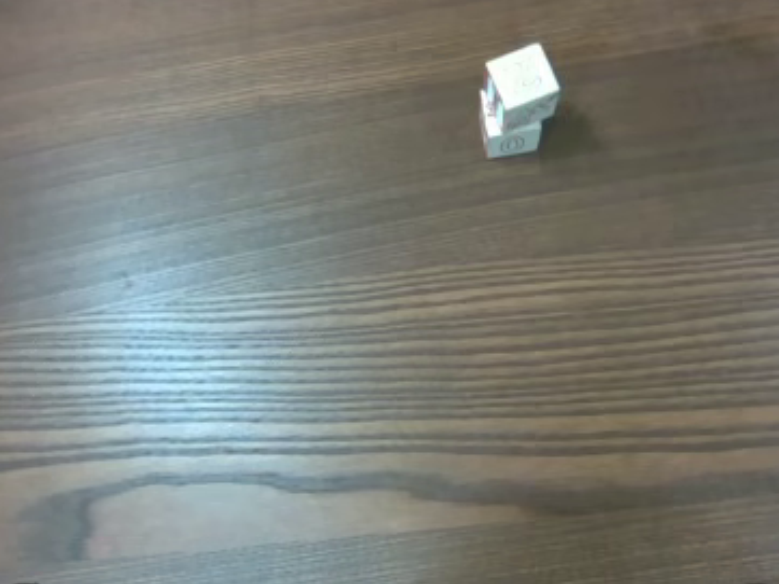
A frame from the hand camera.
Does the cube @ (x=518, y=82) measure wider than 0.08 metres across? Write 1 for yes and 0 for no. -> 0
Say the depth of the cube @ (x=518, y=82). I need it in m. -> 0.361 metres
